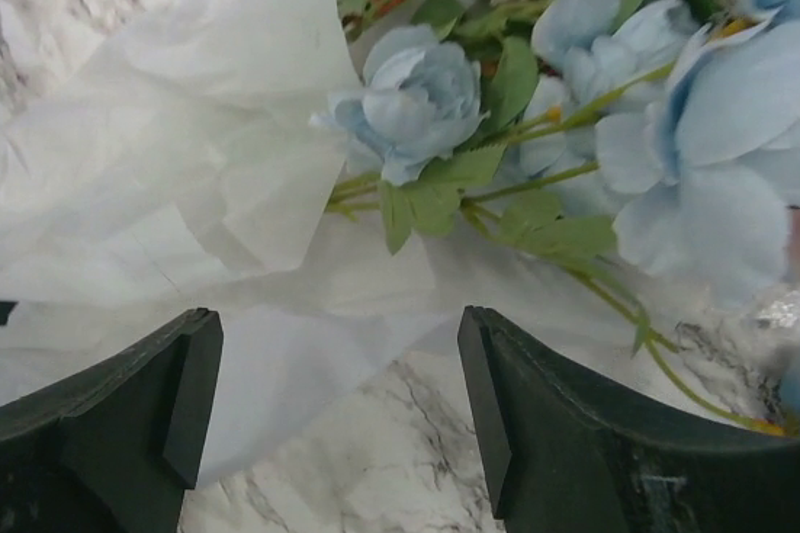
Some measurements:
Prompt: Would a robot be mistaken if it reported that the bouquet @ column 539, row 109 appears right of the pale blue rose @ column 713, row 163 in the camera image?
Response: yes

Prompt: If a grasp were aimed at the exact centre of this view, on which side of the bouquet would the gripper close, left or right?
Response: left

Prompt: Judging sizes from this photo as if everything were the same distance away, would you overestimate or underestimate the size of the bouquet relative to the pale blue rose @ column 713, row 163?
Response: underestimate

Prompt: Using clock directions with 12 straight ahead, is the pale blue rose @ column 713, row 163 nearer 9 o'clock or 3 o'clock for someone in front of the camera facing it?
Response: 9 o'clock

Prompt: If you set aside whichever of the bouquet and the pale blue rose @ column 713, row 163 is farther from the camera, is the pale blue rose @ column 713, row 163 what remains?
Response: yes

